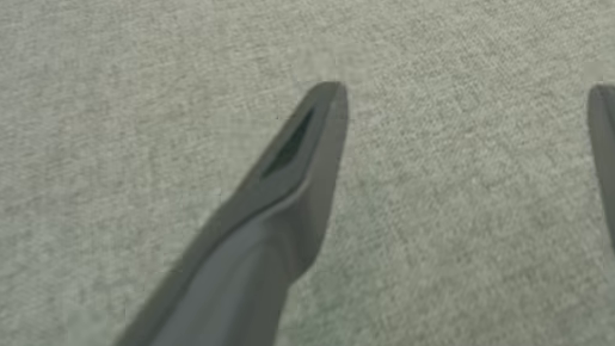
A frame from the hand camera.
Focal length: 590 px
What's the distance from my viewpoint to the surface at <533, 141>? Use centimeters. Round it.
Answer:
12 cm
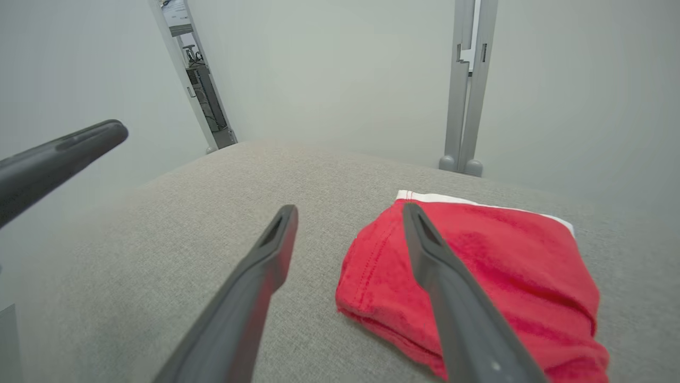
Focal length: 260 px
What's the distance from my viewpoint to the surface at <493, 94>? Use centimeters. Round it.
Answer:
57 cm
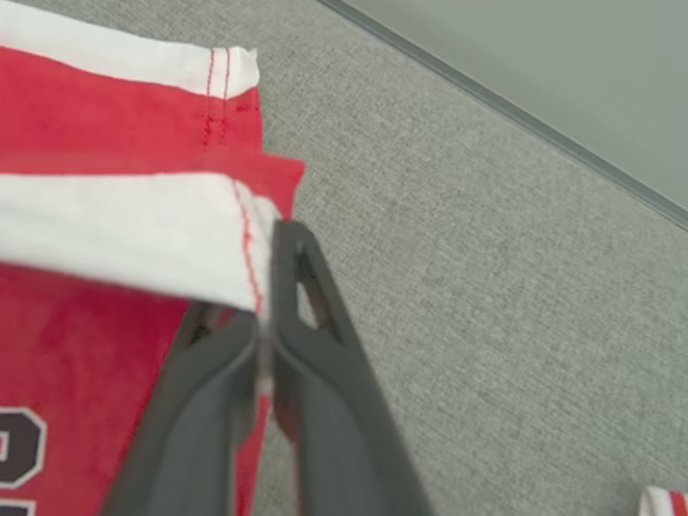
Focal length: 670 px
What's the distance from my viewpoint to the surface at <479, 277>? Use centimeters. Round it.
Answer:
23 cm
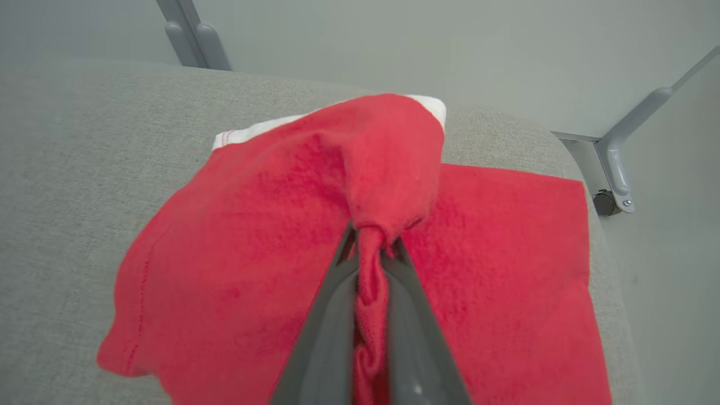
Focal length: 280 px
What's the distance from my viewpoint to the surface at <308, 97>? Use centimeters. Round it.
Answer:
29 cm
